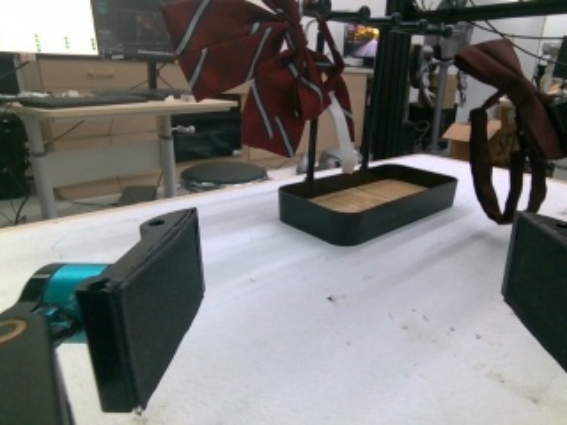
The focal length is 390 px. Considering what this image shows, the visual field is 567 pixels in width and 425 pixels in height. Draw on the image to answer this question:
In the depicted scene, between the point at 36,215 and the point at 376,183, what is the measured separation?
2.191 meters

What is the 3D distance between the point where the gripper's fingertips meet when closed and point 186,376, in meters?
0.118

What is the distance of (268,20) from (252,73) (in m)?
0.040

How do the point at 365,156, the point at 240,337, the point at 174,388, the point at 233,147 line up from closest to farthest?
the point at 174,388
the point at 240,337
the point at 365,156
the point at 233,147

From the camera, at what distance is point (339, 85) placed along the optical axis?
0.335 meters

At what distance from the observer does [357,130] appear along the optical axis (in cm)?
351.8

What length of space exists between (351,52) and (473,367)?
3696 mm

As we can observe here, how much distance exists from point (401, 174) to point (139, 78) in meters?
2.322

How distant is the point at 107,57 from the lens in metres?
1.693

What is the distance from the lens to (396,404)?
165mm

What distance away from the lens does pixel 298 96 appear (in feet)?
0.999

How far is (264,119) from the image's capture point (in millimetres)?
308

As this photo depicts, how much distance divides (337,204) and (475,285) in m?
0.166

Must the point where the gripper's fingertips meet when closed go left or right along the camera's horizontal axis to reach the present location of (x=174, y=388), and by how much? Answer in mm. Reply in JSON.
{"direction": "left", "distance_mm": 68}

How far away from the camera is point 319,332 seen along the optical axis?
214 millimetres

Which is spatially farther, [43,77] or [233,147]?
[233,147]

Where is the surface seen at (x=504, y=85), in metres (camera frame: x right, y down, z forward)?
(0.177, -0.102, 0.294)

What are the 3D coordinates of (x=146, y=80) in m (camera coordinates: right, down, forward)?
(-0.838, -0.814, 2.438)

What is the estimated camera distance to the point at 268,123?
1.017 feet

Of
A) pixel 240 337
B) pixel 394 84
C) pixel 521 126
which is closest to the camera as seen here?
pixel 240 337

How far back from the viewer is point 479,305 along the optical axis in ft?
0.775

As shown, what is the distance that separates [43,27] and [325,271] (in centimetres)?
163.5

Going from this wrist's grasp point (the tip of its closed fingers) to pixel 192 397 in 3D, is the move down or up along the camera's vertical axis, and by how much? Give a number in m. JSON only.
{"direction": "down", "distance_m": 0.074}

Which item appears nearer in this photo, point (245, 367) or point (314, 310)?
point (245, 367)

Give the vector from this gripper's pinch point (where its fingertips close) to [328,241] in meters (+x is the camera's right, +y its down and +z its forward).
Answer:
(0.020, 0.017, 0.215)

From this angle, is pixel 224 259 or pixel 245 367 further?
pixel 224 259

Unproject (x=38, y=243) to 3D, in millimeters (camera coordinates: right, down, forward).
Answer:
(-194, 25, 322)
